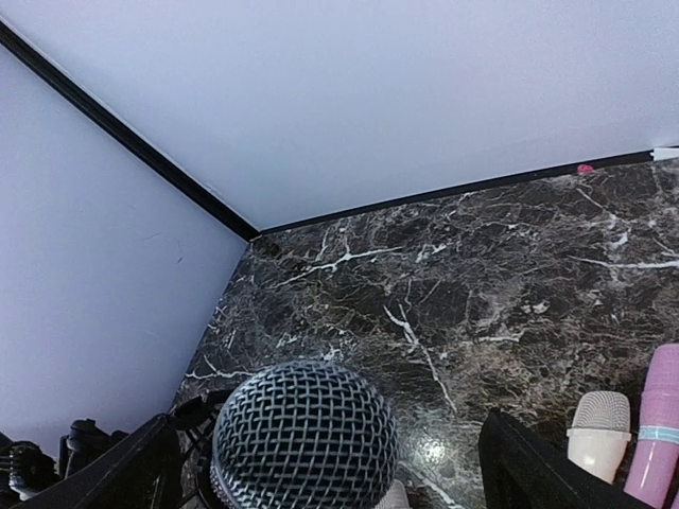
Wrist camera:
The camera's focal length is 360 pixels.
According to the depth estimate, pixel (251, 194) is 74.4 cm from the camera.
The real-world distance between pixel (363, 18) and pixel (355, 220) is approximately 32.7 cm.
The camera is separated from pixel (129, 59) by 49.1 cm.
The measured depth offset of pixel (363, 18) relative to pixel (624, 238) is 6.2 cm.
